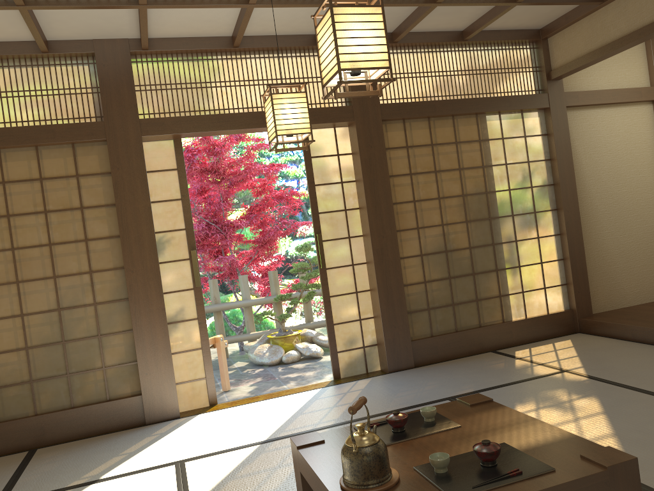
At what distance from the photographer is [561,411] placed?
11.4ft

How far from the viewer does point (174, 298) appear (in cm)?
466

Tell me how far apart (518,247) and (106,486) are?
408cm

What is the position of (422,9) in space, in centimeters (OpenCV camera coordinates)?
(76, -188, 451)

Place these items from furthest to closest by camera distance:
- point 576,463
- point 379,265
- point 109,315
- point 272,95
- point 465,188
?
1. point 465,188
2. point 379,265
3. point 109,315
4. point 272,95
5. point 576,463

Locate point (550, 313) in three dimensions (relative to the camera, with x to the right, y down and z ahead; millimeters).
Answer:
(2186, 666, 5548)

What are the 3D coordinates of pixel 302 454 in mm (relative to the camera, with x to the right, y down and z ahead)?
(-105, 888, 2412)

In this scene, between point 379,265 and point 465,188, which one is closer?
point 379,265

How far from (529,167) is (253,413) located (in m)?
3.49

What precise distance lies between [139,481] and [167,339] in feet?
4.42

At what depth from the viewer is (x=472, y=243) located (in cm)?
535

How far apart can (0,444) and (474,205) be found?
14.3 feet

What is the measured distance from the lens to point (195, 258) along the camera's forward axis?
4.66m

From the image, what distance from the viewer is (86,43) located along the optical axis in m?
4.33

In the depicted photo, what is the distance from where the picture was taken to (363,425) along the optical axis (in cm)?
205

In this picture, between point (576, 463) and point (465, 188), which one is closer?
point (576, 463)

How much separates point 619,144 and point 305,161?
3341 mm

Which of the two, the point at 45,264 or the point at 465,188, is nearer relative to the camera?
the point at 45,264

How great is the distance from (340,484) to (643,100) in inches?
219

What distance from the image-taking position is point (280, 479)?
3.01 meters

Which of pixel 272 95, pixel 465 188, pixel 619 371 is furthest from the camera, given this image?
pixel 465 188

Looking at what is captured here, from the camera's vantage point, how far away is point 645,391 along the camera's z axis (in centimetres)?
361

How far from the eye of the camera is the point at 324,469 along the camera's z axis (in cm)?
222
